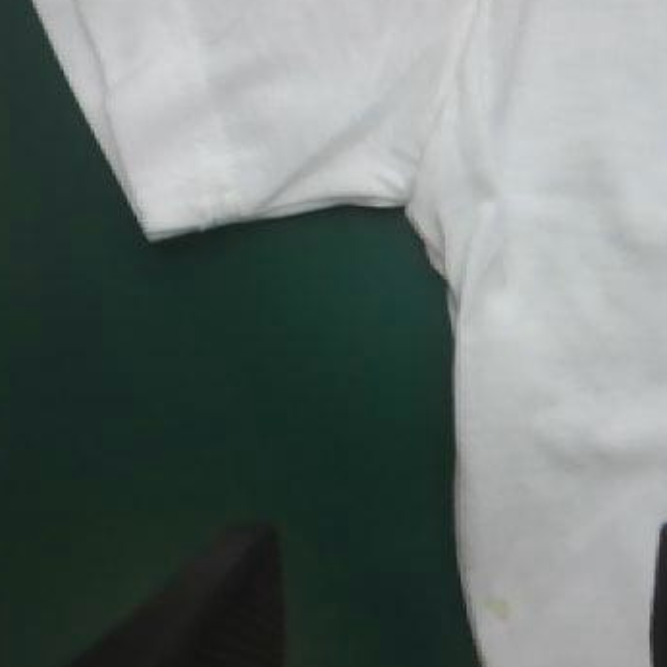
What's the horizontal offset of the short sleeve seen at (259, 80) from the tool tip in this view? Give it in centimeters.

5.1 cm left

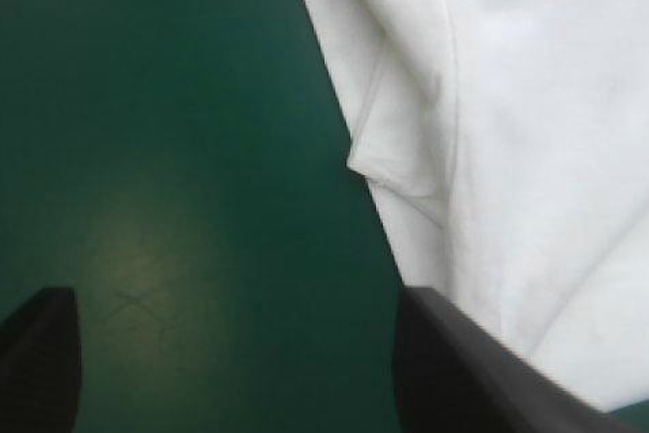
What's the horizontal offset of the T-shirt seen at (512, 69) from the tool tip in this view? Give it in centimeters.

10.3 cm right

